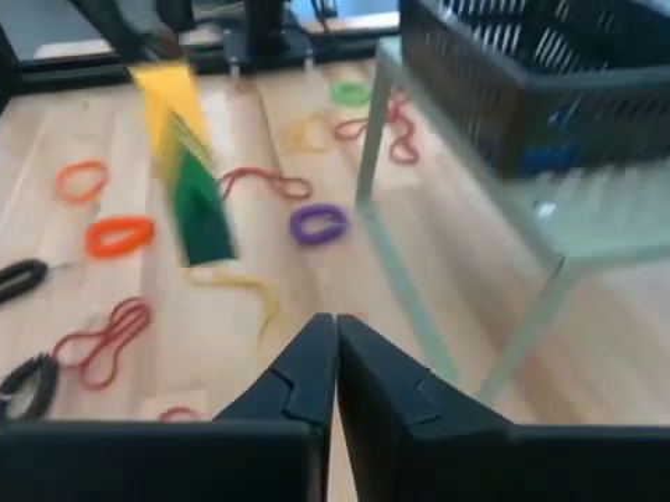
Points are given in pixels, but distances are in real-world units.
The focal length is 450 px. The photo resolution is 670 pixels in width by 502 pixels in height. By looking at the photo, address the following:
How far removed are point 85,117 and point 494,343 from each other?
1.734ft

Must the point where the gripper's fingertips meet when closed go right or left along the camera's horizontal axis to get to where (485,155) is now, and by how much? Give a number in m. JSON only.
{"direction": "right", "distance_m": 0.066}

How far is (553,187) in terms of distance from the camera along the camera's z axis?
210 millimetres

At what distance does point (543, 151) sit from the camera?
195 mm

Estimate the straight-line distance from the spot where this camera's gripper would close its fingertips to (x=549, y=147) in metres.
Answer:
0.136

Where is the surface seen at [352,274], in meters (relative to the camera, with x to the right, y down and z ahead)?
(0.013, 0.019, 0.374)

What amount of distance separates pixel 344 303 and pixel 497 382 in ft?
0.439

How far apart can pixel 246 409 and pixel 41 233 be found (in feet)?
1.386

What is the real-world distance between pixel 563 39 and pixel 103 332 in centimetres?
36.2

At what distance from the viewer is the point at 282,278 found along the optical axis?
0.367m

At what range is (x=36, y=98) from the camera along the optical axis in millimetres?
578

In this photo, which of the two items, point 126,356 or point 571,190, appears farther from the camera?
point 126,356

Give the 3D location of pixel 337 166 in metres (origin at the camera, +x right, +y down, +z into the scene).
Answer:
(0.001, -0.089, 0.482)

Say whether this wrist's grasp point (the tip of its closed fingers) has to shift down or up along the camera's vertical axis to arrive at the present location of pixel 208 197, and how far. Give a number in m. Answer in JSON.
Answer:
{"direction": "up", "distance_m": 0.044}

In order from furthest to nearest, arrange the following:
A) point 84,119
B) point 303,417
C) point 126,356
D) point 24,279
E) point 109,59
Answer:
point 109,59 > point 84,119 > point 24,279 > point 126,356 > point 303,417

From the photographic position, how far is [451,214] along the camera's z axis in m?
0.431

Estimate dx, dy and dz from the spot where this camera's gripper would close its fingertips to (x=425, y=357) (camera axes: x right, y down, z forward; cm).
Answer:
(6.0, 5.5, 21.1)

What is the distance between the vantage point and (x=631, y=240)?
188 mm

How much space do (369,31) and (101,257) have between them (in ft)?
1.773

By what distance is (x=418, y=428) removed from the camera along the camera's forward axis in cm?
5.7

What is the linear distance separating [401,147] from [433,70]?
0.270 metres

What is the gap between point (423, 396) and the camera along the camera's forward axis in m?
0.066

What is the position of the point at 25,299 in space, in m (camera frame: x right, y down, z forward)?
(-0.247, 0.039, 0.340)

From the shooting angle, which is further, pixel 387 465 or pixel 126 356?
pixel 126 356

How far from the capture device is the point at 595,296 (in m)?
0.367

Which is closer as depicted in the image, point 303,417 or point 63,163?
point 303,417

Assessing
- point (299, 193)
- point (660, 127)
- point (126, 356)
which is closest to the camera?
point (660, 127)
